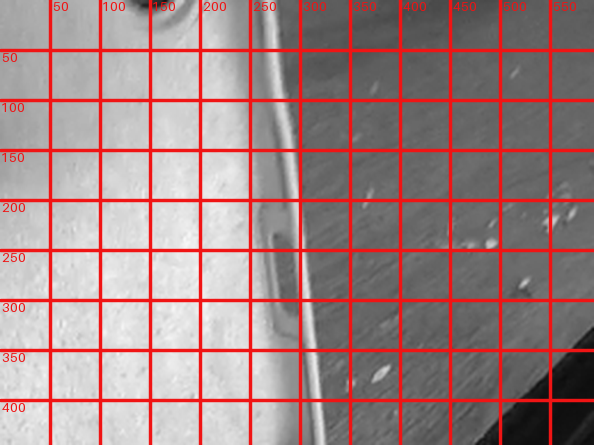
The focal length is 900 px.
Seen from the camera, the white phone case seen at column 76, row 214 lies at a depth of 140 mm.
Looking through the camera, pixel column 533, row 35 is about 275 mm away.
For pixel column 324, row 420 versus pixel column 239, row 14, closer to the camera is pixel column 239, row 14.
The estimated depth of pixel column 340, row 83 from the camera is 195 mm.
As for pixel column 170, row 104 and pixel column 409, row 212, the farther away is pixel column 409, row 212.
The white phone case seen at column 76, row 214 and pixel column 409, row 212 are 112 mm apart.
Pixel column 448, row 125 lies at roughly 241 mm from the camera.
